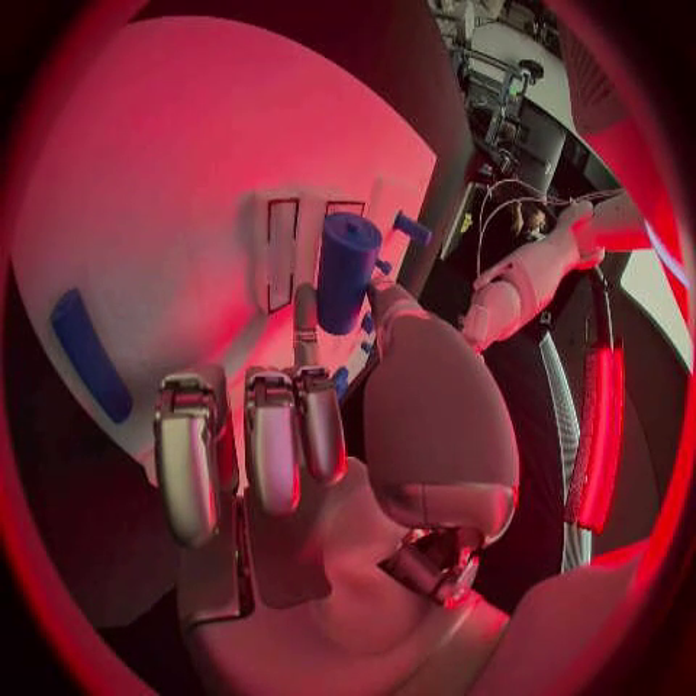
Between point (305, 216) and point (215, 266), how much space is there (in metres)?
0.052

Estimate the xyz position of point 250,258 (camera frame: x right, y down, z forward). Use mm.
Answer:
(-52, -39, 98)

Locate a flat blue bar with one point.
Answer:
[92, 353]

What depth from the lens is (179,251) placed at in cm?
6.4

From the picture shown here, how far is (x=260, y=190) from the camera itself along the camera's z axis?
0.268ft

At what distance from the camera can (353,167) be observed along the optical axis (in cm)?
12.1

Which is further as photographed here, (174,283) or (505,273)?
(505,273)

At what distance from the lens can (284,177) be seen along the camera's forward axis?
0.289ft

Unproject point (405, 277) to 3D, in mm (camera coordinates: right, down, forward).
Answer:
(134, -121, 406)

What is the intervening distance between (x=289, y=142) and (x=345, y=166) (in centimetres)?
5.1

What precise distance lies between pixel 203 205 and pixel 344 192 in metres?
0.099

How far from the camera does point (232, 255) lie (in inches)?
3.47

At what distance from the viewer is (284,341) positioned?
16.3 cm

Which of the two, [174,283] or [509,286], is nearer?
[174,283]

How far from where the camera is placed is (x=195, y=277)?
7.6cm

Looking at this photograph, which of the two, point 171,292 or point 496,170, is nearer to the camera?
point 171,292

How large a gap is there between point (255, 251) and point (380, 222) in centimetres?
13.7

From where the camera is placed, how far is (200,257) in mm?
74
